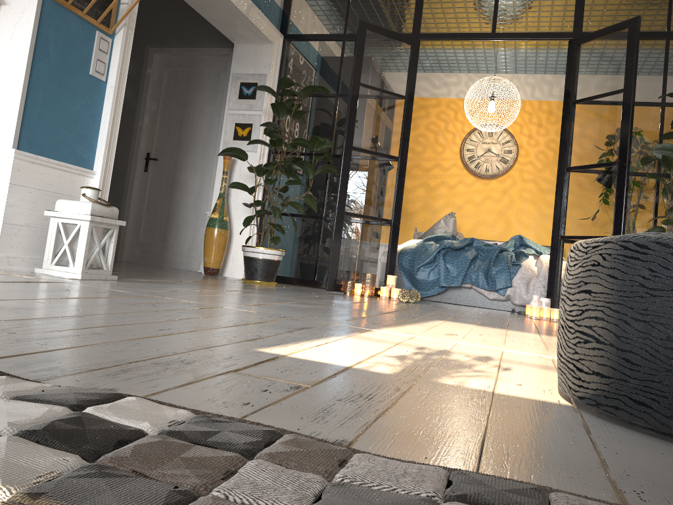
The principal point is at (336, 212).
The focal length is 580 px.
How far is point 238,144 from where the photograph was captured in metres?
5.47

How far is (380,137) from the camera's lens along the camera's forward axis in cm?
502

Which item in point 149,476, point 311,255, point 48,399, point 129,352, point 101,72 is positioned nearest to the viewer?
point 149,476

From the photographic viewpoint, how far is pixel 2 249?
112 inches

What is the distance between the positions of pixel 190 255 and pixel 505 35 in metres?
3.63

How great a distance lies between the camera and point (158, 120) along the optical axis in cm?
623

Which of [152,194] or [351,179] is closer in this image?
[351,179]

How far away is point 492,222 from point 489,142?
1.04 metres

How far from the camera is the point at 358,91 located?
4.91 meters

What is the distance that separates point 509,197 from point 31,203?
582 centimetres

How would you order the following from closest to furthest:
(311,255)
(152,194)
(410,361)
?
(410,361), (311,255), (152,194)

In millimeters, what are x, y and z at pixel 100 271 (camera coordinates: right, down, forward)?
(-1235, 306, 3048)

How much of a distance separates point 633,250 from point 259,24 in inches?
184

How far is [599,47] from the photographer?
459 centimetres

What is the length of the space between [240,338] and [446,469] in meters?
0.98

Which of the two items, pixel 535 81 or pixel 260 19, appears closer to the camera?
pixel 260 19

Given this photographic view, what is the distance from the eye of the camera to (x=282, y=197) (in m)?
4.90

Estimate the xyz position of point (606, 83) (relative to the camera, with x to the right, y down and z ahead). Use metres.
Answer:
(2.08, -0.99, 4.48)

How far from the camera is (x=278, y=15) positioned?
220 inches

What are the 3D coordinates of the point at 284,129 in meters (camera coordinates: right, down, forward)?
(-0.50, -0.79, 5.53)

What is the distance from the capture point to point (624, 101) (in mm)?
4295

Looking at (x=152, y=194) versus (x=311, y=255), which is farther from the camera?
(x=152, y=194)

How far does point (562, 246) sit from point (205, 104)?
148 inches
